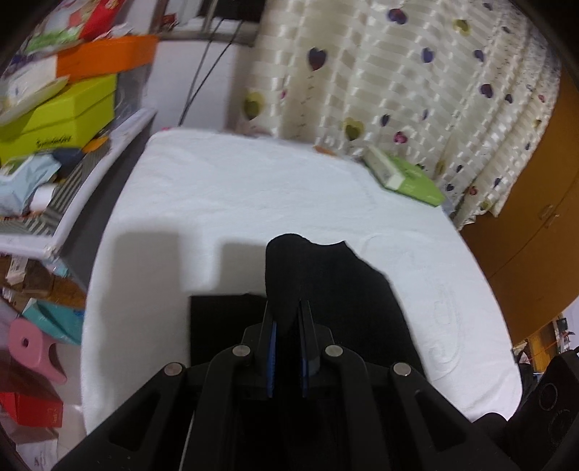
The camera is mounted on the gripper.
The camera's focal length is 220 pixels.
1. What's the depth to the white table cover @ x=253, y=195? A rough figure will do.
290 mm
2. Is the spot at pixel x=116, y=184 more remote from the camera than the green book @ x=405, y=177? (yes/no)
no
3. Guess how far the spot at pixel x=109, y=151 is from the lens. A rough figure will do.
275 mm
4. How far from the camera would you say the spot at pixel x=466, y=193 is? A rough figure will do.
791 mm
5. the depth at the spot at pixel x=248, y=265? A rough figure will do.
221 mm
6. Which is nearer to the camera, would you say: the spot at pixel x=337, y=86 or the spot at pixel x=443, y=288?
the spot at pixel x=443, y=288
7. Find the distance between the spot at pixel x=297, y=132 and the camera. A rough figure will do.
540 mm
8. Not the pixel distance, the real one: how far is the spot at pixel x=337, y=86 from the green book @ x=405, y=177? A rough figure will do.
272 mm
